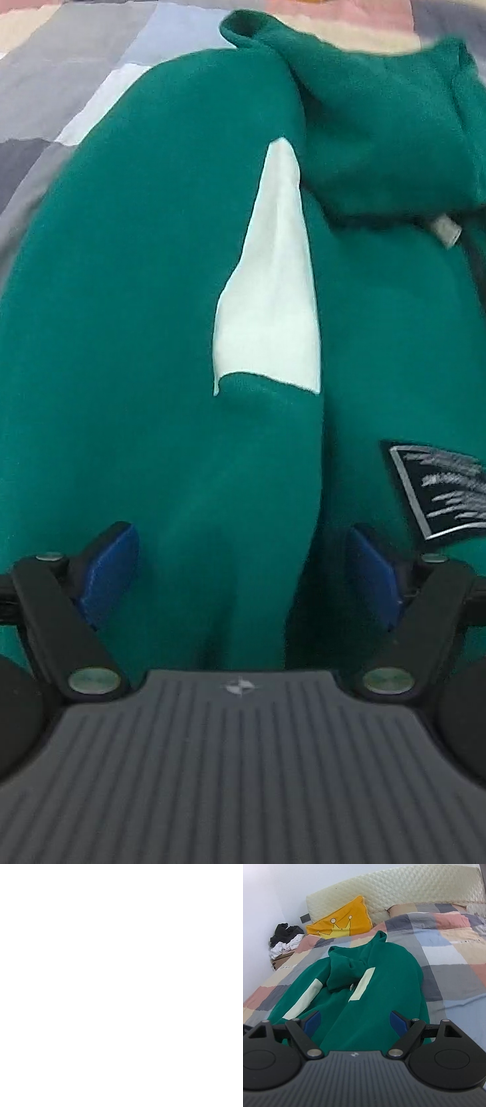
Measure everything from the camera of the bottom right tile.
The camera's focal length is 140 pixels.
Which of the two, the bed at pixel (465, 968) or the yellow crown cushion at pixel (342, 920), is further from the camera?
The yellow crown cushion.
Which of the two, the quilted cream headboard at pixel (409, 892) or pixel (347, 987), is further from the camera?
The quilted cream headboard at pixel (409, 892).
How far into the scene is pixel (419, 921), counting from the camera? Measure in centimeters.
75.6 cm.
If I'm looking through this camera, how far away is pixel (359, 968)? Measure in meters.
0.419 m.
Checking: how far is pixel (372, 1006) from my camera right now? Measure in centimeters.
28.1 cm.
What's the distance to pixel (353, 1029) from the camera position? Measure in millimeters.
245 mm.
